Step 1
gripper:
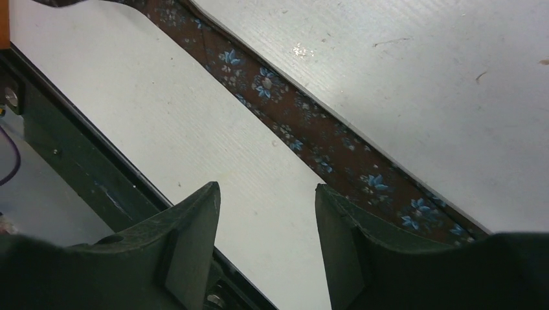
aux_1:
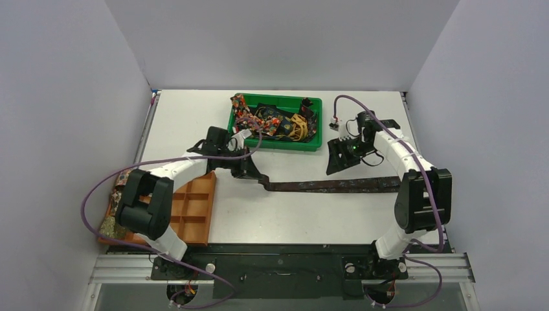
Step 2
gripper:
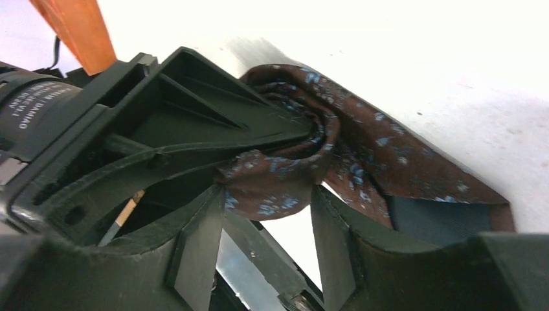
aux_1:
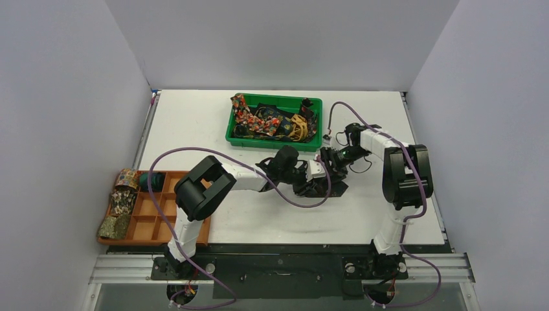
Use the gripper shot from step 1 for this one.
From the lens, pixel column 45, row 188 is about 528 mm away.
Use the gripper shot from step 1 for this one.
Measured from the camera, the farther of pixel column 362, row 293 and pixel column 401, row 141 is pixel column 401, row 141.
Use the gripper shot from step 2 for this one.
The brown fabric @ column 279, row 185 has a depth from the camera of 139 mm.
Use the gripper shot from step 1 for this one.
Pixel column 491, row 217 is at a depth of 197 mm.
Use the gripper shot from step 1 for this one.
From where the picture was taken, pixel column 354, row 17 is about 189 mm away.
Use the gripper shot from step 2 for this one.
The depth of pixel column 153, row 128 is 133 mm.
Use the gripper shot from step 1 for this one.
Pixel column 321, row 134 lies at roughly 224 mm from the camera.
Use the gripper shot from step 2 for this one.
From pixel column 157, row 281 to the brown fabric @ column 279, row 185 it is 84 mm.
